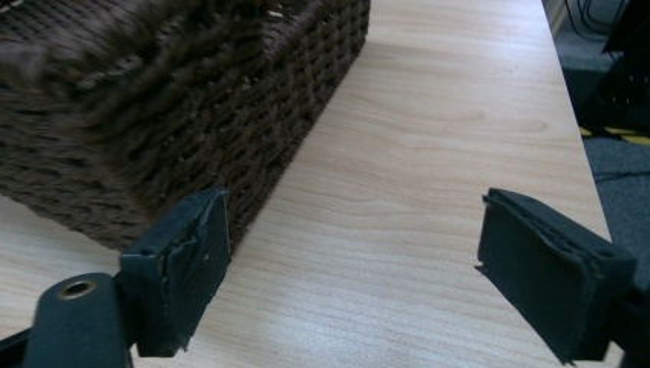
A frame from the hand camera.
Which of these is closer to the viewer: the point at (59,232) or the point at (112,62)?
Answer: the point at (112,62)
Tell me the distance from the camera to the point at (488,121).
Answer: ~23.9 cm
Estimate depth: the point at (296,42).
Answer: ~18.4 cm
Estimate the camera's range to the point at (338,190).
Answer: ~20.5 cm
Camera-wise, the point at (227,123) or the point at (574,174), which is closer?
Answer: the point at (227,123)
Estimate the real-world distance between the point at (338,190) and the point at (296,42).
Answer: ~8.9 cm
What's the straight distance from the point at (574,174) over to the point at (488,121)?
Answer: ~6.3 cm
